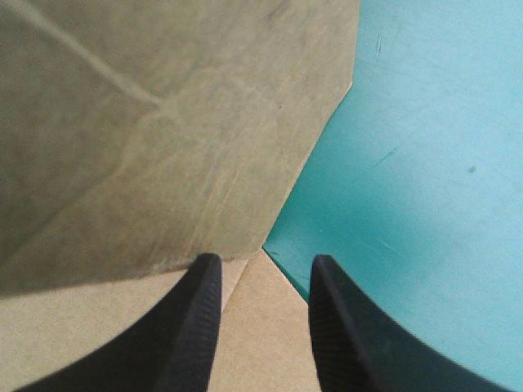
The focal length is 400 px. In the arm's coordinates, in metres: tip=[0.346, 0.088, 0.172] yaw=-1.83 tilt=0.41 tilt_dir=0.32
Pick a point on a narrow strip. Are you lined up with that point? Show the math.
Narrow strip: pixel (270, 314)
Going straight down, the gripper lands at: (305, 233)
Error right in the image ~ -0.018 m
Error up in the image ~ -0.045 m
Image right, in the arm's axes = (cos(yaw), sin(yaw)) = (cos(-1.83), sin(-1.83)) = (-0.256, -0.967)
Image up, in the arm's axes = (-sin(yaw), cos(yaw)) = (0.967, -0.256)
Move = error right * image right + error up * image up = -0.018 * (-0.256, -0.967) + (-0.045) * (0.967, -0.256) = (-0.039, 0.029) m
New position = tip + move = (0.346, 0.088) + (-0.039, 0.029) = (0.307, 0.117) m
Length of the move = sqrt((-0.039)**2 + 0.029**2) = 0.049 m
Lined up (within 0.02 m)? 0.049 >= 0.02, so no
